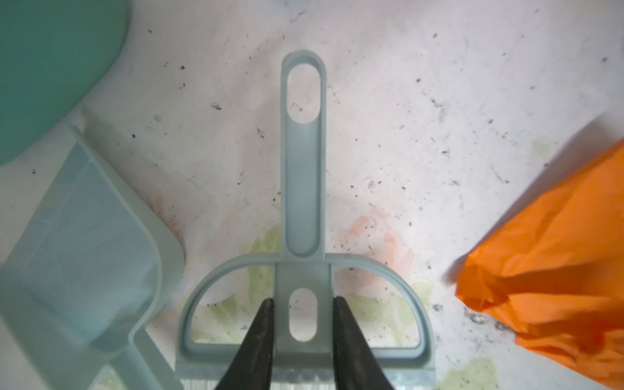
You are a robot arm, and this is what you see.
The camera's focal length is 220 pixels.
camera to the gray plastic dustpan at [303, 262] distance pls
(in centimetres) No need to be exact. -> 9cm.
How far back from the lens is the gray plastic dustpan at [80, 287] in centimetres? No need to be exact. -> 15cm.
